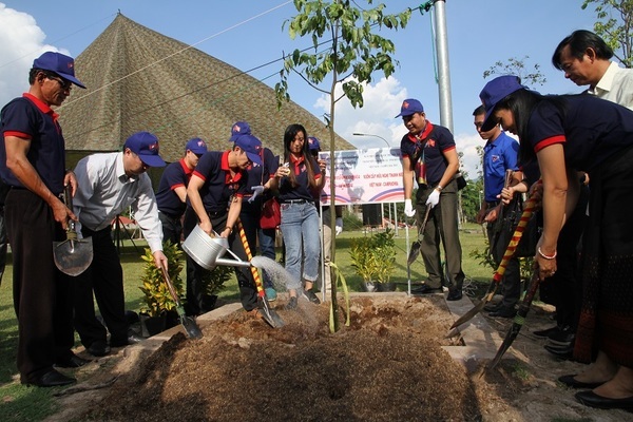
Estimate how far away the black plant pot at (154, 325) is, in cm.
484.8
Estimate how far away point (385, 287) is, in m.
6.54
